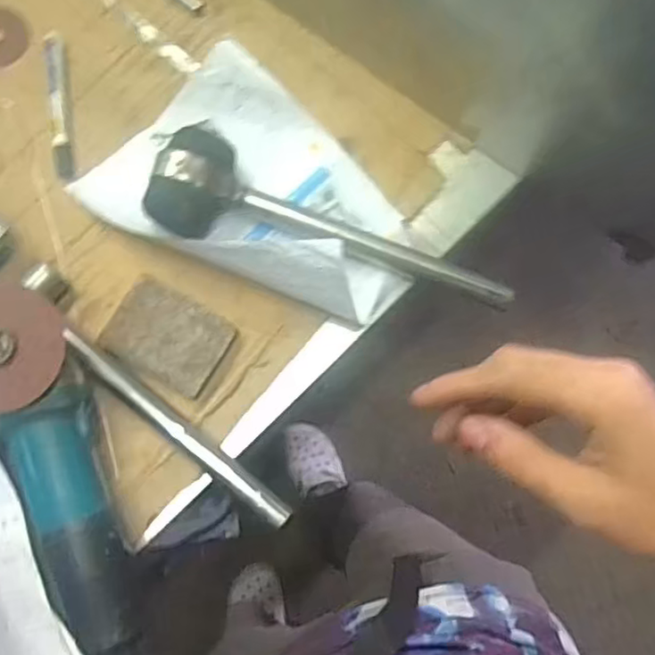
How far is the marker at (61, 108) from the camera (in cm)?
58.7
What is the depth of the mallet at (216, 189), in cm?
58.2
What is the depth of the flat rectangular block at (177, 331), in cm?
55.0
